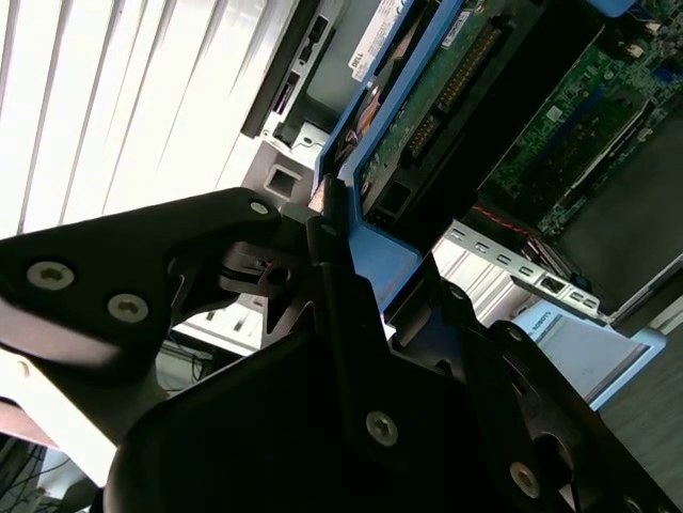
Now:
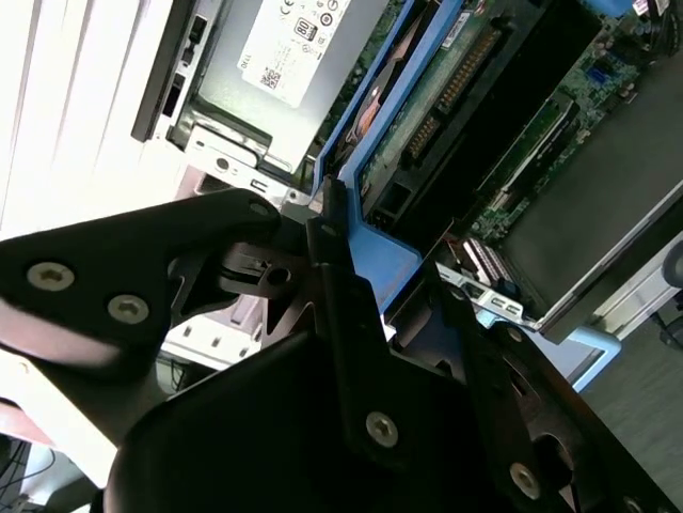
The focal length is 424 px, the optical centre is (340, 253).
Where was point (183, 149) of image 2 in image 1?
[290, 145]
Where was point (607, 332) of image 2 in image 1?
[653, 328]
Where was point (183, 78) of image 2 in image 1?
[297, 76]
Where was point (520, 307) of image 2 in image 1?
[596, 301]
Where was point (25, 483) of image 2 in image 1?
[41, 478]
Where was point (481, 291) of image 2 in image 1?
[562, 285]
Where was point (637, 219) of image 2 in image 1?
out of view
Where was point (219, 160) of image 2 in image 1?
hidden
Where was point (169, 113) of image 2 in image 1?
[279, 111]
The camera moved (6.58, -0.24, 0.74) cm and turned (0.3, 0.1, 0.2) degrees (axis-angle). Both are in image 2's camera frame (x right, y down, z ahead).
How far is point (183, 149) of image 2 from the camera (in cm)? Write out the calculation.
Match in image 1: (290, 145)
Lens distortion: small
Corrected for the turn = (290, 145) rotated by (-0.3, -0.1, -0.2) degrees = (289, 148)
Shift in x = 289 − 183 = 106 px
Pixels from centre = 289 − 340 = -51 px
Depth = (focal length × move right − pixels from centre × move ahead) / shift = (424 × 6.58 − (-51) × 0.74) / 106 = (2789.92 − (-37.74)) / 106 = 2827.66 / 106 = 26.7 cm
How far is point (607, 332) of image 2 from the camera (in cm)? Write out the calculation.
Match in image 1: (653, 328)
Lens distortion: small
Corrected for the turn = (653, 328) rotated by (-0.3, -0.1, -0.2) degrees = (652, 329)
Shift in x = 652 − 607 = 45 px
Pixels from centre = 652 − 340 = 312 px
Depth = (focal length × move right − pixels from centre × move ahead) / shift = (424 × 6.58 − 312 × 0.74) / 45 = (2789.92 − 230.88) / 45 = 2559.04 / 45 = 56.9 cm
